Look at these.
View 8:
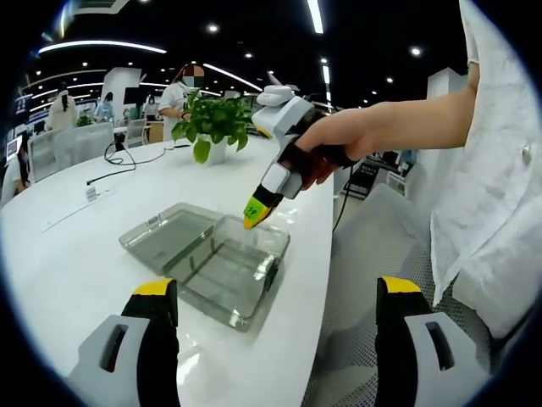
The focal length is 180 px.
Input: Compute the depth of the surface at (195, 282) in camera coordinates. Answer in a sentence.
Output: From where the picture was taken, the surface at (195, 282) is about 21 cm away.
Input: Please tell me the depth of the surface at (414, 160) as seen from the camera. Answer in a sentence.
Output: By my estimate, the surface at (414, 160) is 202 cm from the camera.
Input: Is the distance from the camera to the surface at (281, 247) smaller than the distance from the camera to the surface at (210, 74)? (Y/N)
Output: Y
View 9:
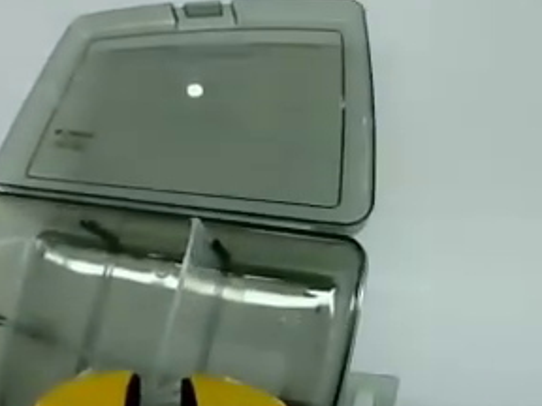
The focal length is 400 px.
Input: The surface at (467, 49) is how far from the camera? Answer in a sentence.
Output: The surface at (467, 49) is at a depth of 20 cm.
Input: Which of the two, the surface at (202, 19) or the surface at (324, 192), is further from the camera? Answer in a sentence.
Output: Of the two, the surface at (202, 19) and the surface at (324, 192), the farther is the surface at (202, 19).
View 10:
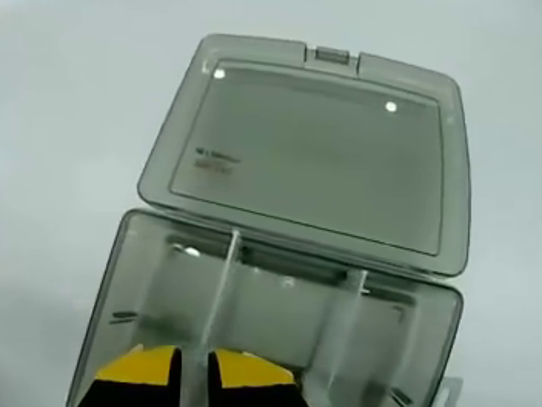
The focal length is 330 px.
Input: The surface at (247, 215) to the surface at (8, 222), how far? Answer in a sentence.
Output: A straight line from the surface at (247, 215) to the surface at (8, 222) would be 20 cm long.
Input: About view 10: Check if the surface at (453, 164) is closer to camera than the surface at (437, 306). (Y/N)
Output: N
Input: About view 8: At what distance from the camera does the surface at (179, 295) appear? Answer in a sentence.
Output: The distance between the lens and the surface at (179, 295) is 18 cm.
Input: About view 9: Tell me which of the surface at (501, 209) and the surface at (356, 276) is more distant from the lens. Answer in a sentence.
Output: Of the surface at (501, 209) and the surface at (356, 276), the more distant from the viewpoint is the surface at (501, 209).
